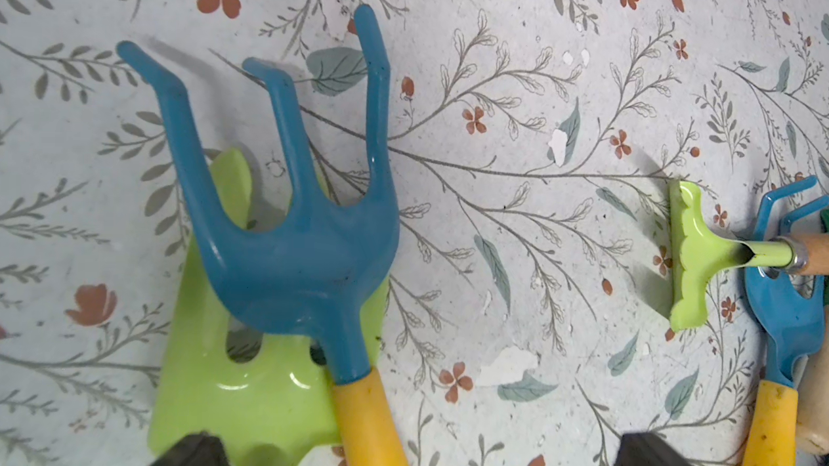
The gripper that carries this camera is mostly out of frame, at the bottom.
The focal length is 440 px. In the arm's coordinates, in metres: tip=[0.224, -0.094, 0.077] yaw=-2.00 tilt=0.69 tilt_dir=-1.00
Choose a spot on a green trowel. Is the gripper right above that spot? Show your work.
Green trowel: pixel (242, 384)
Going straight down, the gripper lands at: (366, 392)
Error right in the image ≈ -0.036 m
Error up in the image ≈ 0.004 m
Image right, in the arm's axes = (cos(yaw), sin(yaw)) = (cos(-2.00), sin(-2.00)) = (-0.416, -0.909)
Image up, in the arm's axes = (-sin(yaw), cos(yaw)) = (0.909, -0.416)
Move = error right × image right + error up × image up = -0.036 × (-0.416, -0.909) + 0.004 × (0.909, -0.416) = (0.019, 0.031) m
Goal = tip + move = (0.224, -0.094) + (0.019, 0.031) = (0.243, -0.063) m
Distance to move = √(0.019² + 0.031²) = 0.036 m
Lined up (within 0.02 m)? 0.036 ≥ 0.02, so no
